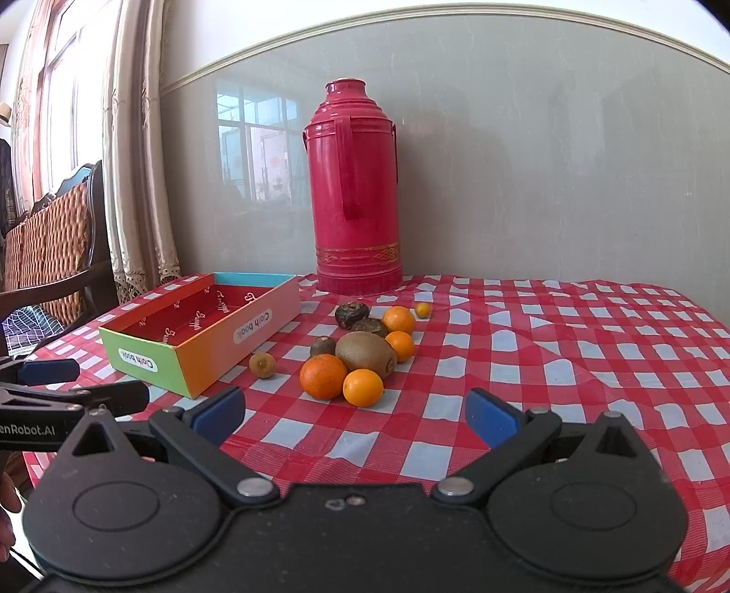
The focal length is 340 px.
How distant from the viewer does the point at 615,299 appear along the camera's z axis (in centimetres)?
43.8

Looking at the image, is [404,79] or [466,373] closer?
[466,373]

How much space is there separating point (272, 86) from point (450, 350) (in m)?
0.665

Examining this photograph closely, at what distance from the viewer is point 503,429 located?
9.5 centimetres

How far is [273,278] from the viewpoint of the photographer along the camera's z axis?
0.494 meters

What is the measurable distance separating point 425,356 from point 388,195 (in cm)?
28.6

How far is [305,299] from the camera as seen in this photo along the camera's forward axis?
529 millimetres

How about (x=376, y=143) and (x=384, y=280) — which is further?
(x=384, y=280)

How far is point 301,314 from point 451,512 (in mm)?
458

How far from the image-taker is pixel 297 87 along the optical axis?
0.604 metres

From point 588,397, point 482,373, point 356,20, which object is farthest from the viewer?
point 356,20

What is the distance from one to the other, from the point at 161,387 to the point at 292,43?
72.0 centimetres

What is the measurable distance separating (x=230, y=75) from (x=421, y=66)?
0.460 meters

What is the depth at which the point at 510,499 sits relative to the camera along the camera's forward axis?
0.163ft

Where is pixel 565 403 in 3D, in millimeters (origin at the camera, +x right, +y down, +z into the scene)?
(181, 80, 245)

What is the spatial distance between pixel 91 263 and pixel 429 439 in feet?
3.366

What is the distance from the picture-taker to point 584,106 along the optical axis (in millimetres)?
434

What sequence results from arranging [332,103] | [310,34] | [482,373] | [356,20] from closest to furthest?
[482,373] < [332,103] < [356,20] < [310,34]

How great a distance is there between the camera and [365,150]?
0.470 metres

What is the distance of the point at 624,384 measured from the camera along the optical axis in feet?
0.811

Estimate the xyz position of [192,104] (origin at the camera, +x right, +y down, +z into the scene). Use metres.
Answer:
(-0.428, -0.538, 0.696)

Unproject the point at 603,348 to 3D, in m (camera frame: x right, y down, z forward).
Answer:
(0.285, 0.045, 0.315)
